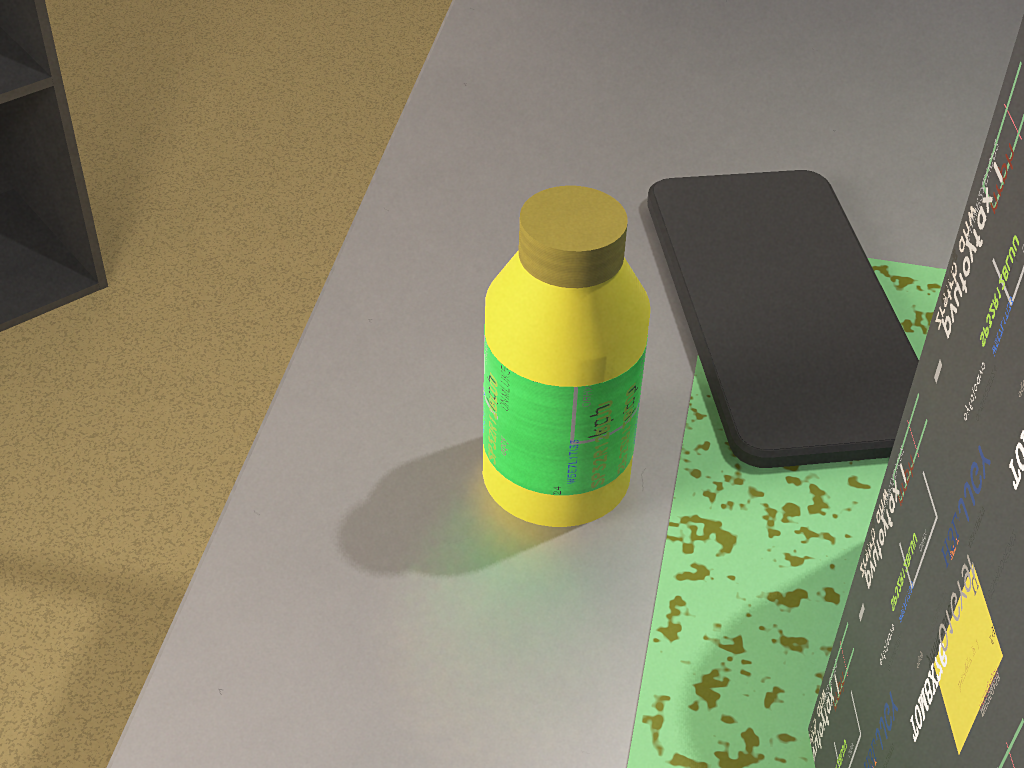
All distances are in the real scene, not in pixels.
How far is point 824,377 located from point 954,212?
0.129 m

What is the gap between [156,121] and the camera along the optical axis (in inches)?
86.16

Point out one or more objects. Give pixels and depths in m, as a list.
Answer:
- phone (785,316): 0.514 m

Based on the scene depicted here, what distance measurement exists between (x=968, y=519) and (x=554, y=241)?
0.154 m

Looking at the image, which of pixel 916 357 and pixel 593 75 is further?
pixel 593 75

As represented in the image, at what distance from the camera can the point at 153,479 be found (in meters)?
1.660

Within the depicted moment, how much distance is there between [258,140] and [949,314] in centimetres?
196.5

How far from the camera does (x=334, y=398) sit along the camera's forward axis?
0.491m

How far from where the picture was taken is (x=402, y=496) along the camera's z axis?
0.460 m

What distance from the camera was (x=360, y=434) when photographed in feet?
1.571

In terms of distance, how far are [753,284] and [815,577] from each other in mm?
130

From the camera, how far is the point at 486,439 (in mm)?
448

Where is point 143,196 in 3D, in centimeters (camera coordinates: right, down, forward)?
(-52.7, -26.8, 205.1)

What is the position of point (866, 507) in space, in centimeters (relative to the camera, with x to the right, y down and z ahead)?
(11.4, 4.0, 46.0)

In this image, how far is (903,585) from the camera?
1.024ft

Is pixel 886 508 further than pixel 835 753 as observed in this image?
No

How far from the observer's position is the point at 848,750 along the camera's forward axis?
356mm

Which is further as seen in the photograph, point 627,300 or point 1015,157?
point 627,300
